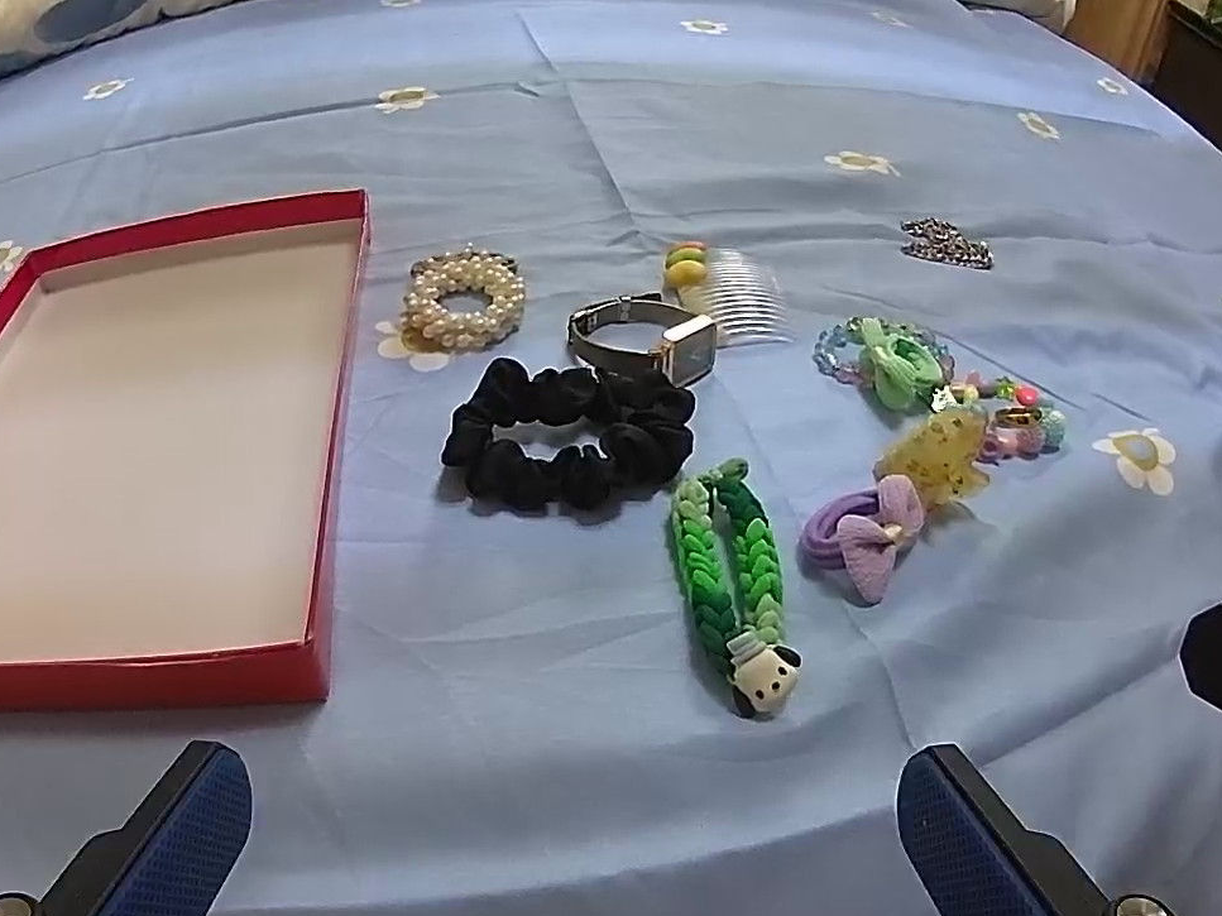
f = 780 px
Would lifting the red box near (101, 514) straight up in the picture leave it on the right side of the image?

no

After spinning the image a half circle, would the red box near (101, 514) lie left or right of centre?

right

